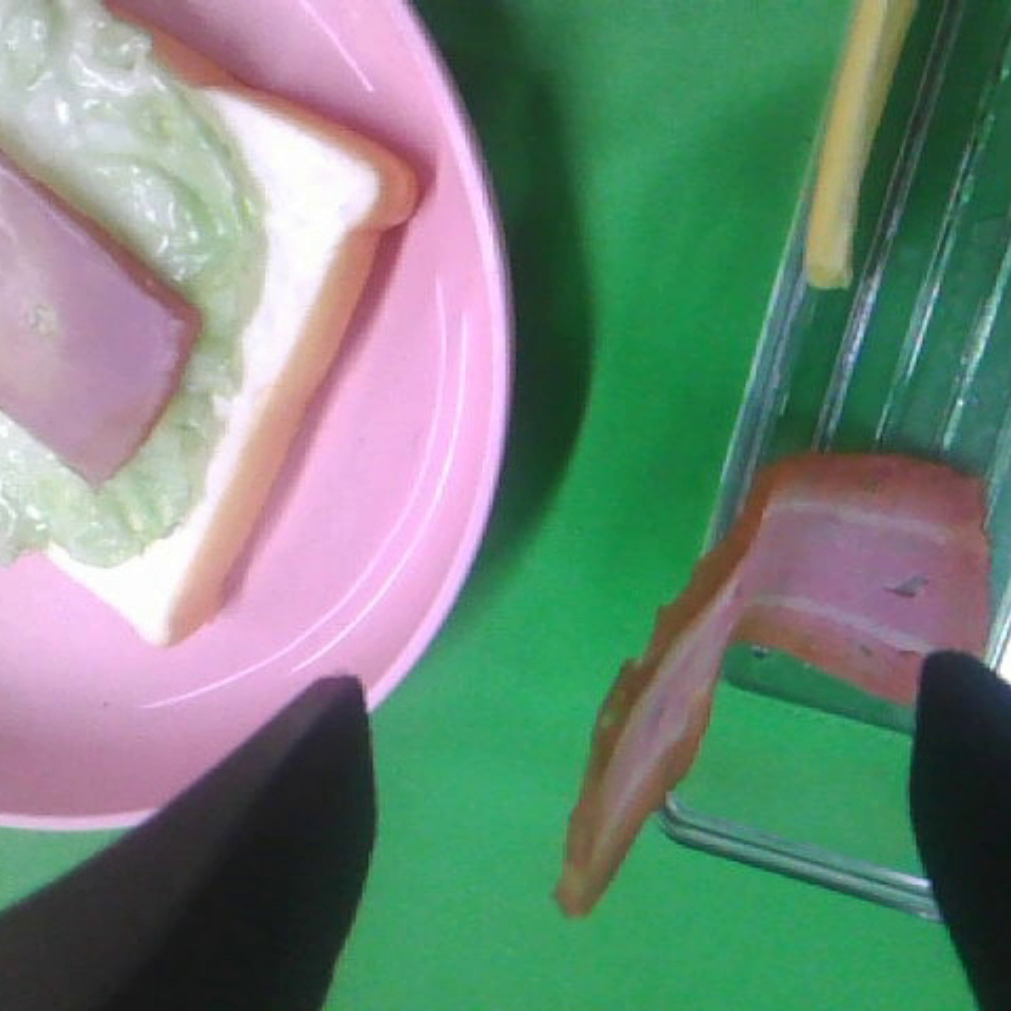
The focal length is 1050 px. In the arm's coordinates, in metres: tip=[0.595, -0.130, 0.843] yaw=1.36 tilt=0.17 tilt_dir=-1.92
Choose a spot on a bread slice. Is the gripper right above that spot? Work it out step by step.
Bread slice: pixel (333, 188)
Spot straight below the gripper: (632, 723)
Offset right in the image ≈ -0.065 m
Offset up in the image ≈ 0.054 m
Image right, in the arm's axes = (cos(yaw), sin(yaw)) = (cos(1.36), sin(1.36)) = (0.209, 0.978)
Image up, in the arm's axes = (-sin(yaw), cos(yaw)) = (-0.978, 0.209)
Move = offset right · image right + offset up · image up = -0.065 · (0.209, 0.978) + 0.054 · (-0.978, 0.209) = (-0.066, -0.052) m
Target = tip + move = (0.595, -0.130) + (-0.066, -0.052) = (0.529, -0.182) m
Length of the move = √((-0.066)² + (-0.052)²) = 0.084 m
Lined up (within 0.02 m)? 0.084 ≥ 0.02, so no
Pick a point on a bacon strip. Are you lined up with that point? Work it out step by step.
Bacon strip: pixel (70, 338)
Spot straight below the gripper: (632, 723)
Offset right in the image ≈ -0.111 m
Offset up in the image ≈ 0.027 m
Image right, in the arm's axes = (cos(yaw), sin(yaw)) = (cos(1.36), sin(1.36)) = (0.209, 0.978)
Image up, in the arm's axes = (-sin(yaw), cos(yaw)) = (-0.978, 0.209)
Move = offset right · image right + offset up · image up = -0.111 · (0.209, 0.978) + 0.027 · (-0.978, 0.209) = (-0.050, -0.103) m
Target = tip + move = (0.595, -0.130) + (-0.050, -0.103) = (0.545, -0.233) m
Length of the move = √((-0.050)² + (-0.103)²) = 0.114 m
Lined up (within 0.02 m)? 0.114 ≥ 0.02, so no
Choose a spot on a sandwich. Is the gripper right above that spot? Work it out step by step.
Sandwich: pixel (127, 420)
Spot straight below the gripper: (632, 723)
Offset right in the image ≈ -0.103 m
Offset up in the image ≈ 0.012 m
Image right, in the arm's axes = (cos(yaw), sin(yaw)) = (cos(1.36), sin(1.36)) = (0.209, 0.978)
Image up, in the arm's axes = (-sin(yaw), cos(yaw)) = (-0.978, 0.209)
Move = offset right · image right + offset up · image up = -0.103 · (0.209, 0.978) + 0.012 · (-0.978, 0.209) = (-0.033, -0.098) m
Target = tip + move = (0.595, -0.130) + (-0.033, -0.098) = (0.562, -0.228) m
Length of the move = √((-0.033)² + (-0.098)²) = 0.103 m
Lined up (within 0.02 m)? 0.103 ≥ 0.02, so no
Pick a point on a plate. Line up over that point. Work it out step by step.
Plate: pixel (85, 725)
Spot straight below the gripper: (632, 723)
Offset right in the image ≈ -0.130 m
Offset up in the image ≈ -0.063 m
Image right, in the arm's axes = (cos(yaw), sin(yaw)) = (cos(1.36), sin(1.36)) = (0.209, 0.978)
Image up, in the arm's axes = (-sin(yaw), cos(yaw)) = (-0.978, 0.209)
Move = offset right · image right + offset up · image up = -0.130 · (0.209, 0.978) + (-0.063) · (-0.978, 0.209) = (0.034, -0.140) m
Target = tip + move = (0.595, -0.130) + (0.034, -0.140) = (0.629, -0.270) m
Length of the move = √(0.034² + (-0.140)²) = 0.144 m
Lined up before the move (within 0.02 m)? 0.144 ≥ 0.02, so no
